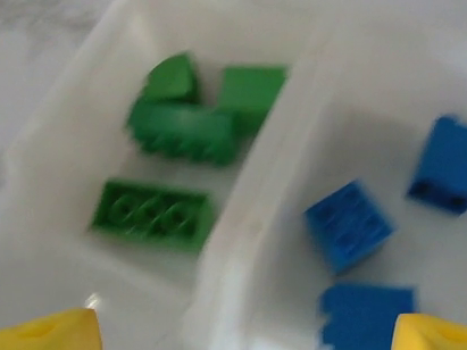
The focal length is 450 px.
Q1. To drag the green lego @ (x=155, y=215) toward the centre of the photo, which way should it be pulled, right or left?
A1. right

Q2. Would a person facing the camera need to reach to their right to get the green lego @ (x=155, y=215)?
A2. yes

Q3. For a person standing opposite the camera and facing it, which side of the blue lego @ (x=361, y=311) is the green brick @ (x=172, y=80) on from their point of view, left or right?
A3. right

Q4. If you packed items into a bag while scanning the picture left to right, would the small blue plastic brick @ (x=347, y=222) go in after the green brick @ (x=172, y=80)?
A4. yes

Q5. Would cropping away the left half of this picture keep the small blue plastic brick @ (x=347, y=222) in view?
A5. yes

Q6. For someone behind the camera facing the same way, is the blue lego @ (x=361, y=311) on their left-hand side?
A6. no

